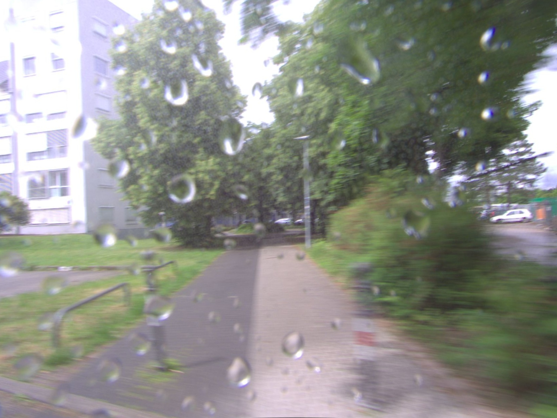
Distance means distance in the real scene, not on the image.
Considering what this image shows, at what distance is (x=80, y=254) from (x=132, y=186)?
416 centimetres

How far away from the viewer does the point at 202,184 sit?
15.7 m

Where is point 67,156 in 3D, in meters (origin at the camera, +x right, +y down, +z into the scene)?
(-17.28, -4.13, 28.97)

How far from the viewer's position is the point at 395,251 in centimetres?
456

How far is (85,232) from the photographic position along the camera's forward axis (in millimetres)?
26985

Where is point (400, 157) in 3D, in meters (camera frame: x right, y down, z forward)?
(5.01, -2.03, 13.87)

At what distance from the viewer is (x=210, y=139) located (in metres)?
19.6

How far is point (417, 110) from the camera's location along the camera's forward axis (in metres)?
2.92

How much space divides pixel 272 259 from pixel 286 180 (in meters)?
6.05

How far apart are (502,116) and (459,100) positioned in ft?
1.62

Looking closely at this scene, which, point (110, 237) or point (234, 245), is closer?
point (234, 245)

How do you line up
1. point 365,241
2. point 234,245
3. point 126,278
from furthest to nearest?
1. point 234,245
2. point 126,278
3. point 365,241

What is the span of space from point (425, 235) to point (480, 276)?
2.92 feet

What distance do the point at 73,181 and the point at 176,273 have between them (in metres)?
24.8

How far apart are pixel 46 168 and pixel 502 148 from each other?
33.9m

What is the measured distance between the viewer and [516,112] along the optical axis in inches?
100

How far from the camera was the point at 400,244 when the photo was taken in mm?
4658

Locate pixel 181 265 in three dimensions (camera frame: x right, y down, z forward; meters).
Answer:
(-2.65, 1.51, 9.53)

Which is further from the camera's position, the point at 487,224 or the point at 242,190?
the point at 242,190

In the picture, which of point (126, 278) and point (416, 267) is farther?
point (126, 278)

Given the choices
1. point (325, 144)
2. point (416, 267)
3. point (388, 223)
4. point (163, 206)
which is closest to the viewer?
point (416, 267)

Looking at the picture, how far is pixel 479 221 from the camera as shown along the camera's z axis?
454cm

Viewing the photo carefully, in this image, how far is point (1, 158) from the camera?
31.2m
